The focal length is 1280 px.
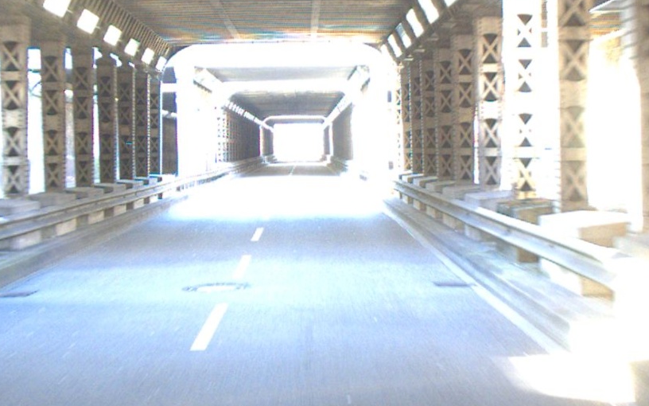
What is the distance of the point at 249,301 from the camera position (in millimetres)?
13510

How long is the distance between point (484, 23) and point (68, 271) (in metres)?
7.78

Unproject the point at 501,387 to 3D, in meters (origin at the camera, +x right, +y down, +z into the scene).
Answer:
(1.18, 1.17, 8.61)

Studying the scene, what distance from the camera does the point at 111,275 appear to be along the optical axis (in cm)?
1696

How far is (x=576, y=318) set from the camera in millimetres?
10419

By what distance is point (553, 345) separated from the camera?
10.4 m

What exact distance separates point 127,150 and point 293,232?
11664 millimetres

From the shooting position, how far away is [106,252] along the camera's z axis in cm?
2045

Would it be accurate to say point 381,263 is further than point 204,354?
Yes

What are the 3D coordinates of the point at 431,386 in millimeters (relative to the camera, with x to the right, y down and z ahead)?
(715, 1162, 8602)

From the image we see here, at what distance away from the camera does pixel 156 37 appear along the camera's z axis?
122 ft

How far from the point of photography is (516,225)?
15.6m

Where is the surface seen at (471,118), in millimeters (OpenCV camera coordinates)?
(2776, -1535, 24285)

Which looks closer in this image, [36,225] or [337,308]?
[337,308]

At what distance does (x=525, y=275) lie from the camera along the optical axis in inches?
537

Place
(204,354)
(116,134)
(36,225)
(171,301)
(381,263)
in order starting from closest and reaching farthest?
(204,354) < (171,301) < (381,263) < (36,225) < (116,134)

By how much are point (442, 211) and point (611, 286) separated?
13.3m

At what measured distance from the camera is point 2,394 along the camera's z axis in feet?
28.1

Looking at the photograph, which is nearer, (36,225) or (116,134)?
(36,225)

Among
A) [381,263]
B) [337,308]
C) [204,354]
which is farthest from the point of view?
[381,263]

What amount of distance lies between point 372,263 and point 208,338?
7.05m

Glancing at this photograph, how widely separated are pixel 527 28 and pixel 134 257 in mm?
6774

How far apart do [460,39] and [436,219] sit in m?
3.29
